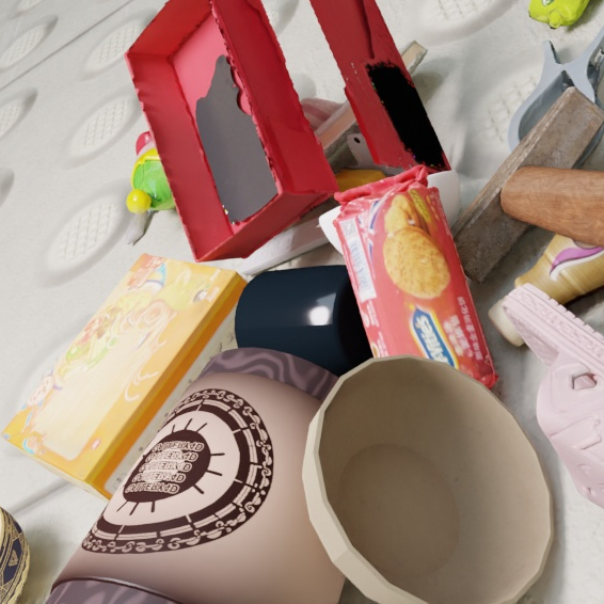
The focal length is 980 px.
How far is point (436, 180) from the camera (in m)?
0.737
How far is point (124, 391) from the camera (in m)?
0.766
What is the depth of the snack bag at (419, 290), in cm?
65.9
